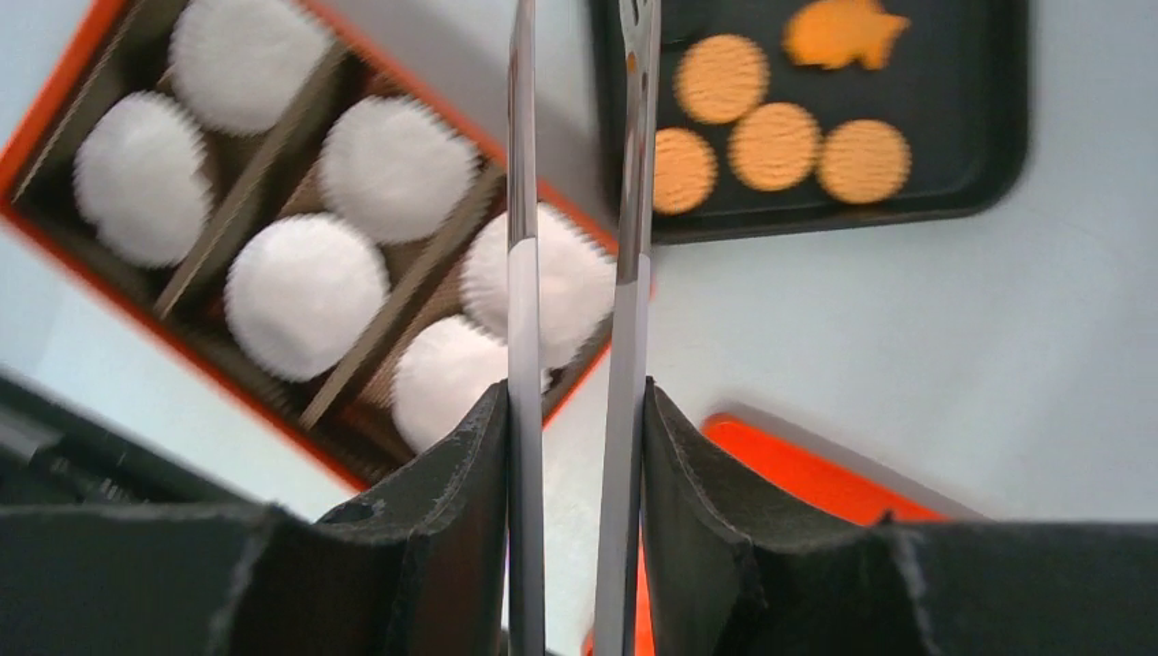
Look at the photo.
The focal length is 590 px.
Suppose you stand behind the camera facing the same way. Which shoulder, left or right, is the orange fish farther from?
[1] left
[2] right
[1]

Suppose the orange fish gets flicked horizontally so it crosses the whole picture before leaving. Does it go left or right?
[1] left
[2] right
[1]

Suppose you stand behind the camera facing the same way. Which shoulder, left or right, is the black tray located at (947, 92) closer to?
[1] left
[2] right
[2]

